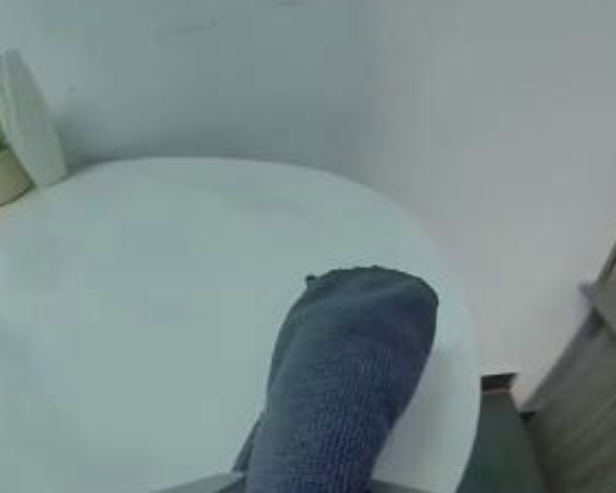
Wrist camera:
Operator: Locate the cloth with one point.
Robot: 332,445
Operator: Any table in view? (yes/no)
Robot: Yes.
